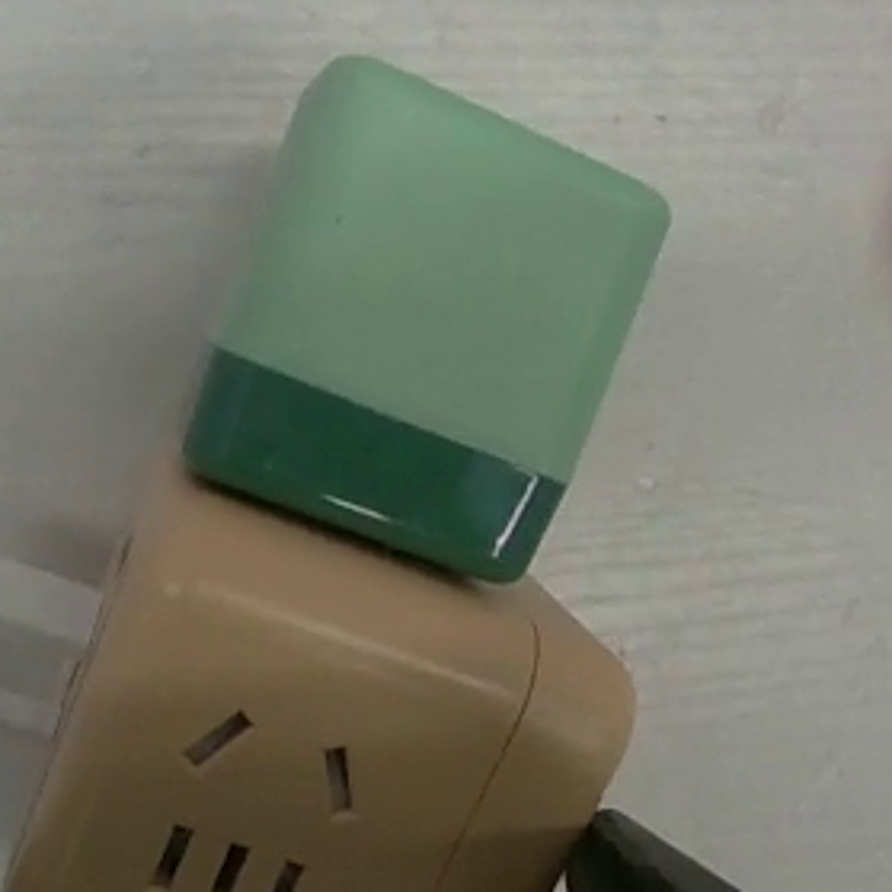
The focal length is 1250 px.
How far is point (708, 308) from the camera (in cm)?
18.2
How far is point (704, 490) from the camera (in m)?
0.189
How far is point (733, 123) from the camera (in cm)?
17.5
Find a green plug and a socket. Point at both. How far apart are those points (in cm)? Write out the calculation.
Green plug: at (436, 305), depth ≈ 12.9 cm
Socket: at (337, 756), depth ≈ 12.9 cm
Offset in the image plane ≈ 4.8 cm
Depth offset = 12.9 − 12.9 = 0.0 cm
Straight-line distance = √(offset in the image plane² + depth offset²) = √(4.8² + 0.0²) = 4.8 cm
